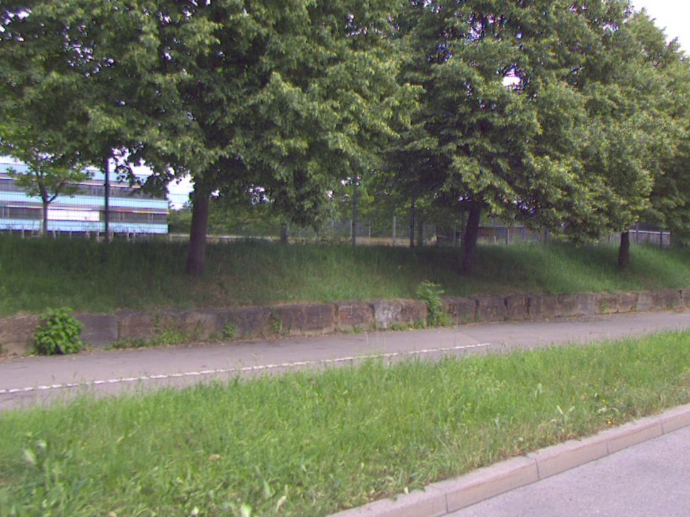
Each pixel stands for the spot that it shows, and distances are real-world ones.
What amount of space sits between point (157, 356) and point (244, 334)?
2983 mm

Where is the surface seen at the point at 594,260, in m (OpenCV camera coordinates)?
(8.99, 0.06, 25.93)

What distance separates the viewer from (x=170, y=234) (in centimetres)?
1679

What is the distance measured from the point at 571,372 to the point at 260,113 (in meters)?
6.39

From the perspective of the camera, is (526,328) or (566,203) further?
(566,203)

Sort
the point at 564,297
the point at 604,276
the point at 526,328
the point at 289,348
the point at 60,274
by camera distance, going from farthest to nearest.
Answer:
the point at 604,276 → the point at 564,297 → the point at 526,328 → the point at 60,274 → the point at 289,348

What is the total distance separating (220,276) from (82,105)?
4.83 metres

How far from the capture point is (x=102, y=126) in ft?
34.3

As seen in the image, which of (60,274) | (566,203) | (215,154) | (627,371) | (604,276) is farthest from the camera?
(604,276)

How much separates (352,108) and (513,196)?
649cm

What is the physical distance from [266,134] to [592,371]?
240 inches

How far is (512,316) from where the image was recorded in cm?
1922

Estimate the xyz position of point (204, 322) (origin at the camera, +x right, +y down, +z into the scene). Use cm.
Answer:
(-264, 116, 1317)

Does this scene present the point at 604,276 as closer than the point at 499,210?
No

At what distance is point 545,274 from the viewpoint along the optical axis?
2240 centimetres

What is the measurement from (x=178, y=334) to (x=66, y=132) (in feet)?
12.8

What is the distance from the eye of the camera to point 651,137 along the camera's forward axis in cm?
1744

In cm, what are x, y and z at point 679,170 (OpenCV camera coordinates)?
(1219, -310, 2622)

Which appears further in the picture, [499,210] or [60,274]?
[499,210]

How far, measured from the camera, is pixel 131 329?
12.3 meters

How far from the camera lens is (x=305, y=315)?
1474 cm

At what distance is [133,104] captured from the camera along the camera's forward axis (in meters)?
12.4

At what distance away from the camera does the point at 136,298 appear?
42.8 feet
